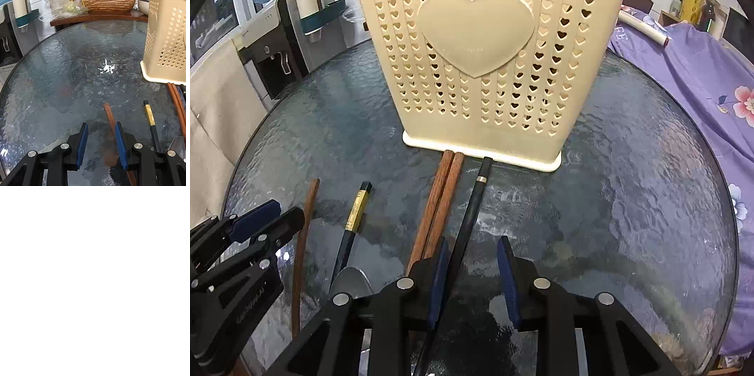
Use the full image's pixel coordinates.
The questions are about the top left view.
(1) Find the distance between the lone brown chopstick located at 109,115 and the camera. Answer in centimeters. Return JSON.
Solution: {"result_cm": 14.7}
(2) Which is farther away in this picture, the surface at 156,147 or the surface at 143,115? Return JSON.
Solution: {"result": "surface at 143,115"}
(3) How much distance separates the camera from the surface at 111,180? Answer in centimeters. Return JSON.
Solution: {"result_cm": 9.4}
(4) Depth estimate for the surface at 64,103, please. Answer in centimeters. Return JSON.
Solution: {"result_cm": 16.7}
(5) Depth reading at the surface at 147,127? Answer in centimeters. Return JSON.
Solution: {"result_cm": 12.9}
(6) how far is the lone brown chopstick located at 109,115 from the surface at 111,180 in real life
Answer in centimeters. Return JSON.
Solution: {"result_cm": 8.5}
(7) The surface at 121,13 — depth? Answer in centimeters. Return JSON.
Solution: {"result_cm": 57.4}
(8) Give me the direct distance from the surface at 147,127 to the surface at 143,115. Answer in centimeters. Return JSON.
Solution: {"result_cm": 1.9}
